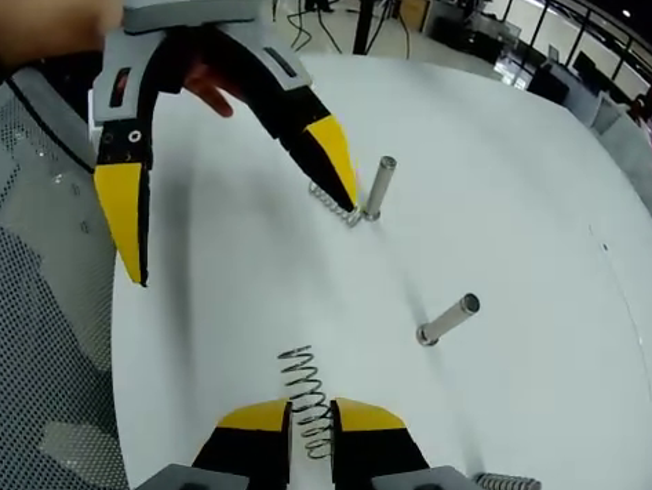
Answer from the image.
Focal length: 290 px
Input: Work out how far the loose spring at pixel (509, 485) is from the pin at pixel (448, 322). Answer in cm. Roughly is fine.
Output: Roughly 11 centimeters in a straight line.
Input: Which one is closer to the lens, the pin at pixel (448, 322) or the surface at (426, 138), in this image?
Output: The pin at pixel (448, 322) is the nearer one.
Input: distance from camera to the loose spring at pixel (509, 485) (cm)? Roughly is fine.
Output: Maybe 10 centimeters.
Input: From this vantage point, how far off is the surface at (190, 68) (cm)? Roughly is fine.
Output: Looks like 14 centimeters.
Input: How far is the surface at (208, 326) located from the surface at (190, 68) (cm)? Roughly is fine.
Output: Approximately 16 centimeters.
